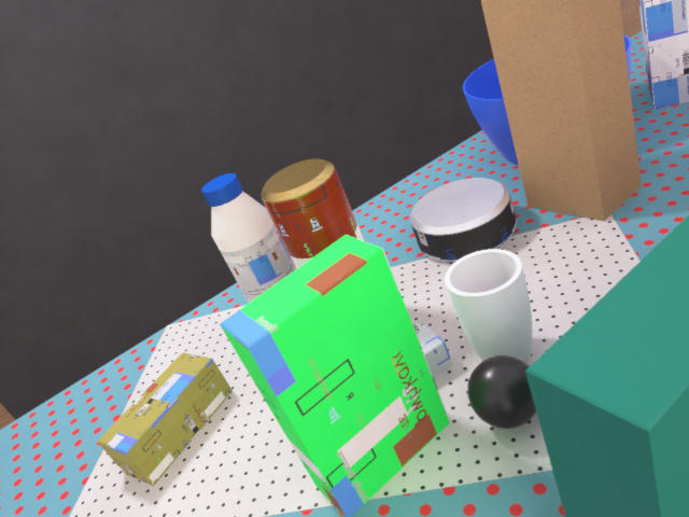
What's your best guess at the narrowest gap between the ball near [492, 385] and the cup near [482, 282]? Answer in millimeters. 10
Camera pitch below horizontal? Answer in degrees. 29
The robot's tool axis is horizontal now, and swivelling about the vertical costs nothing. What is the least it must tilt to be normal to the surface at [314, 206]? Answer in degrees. 0
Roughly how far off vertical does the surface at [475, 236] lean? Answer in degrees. 0
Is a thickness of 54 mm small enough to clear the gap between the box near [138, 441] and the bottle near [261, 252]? Yes
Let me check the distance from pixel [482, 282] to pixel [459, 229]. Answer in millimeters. 98
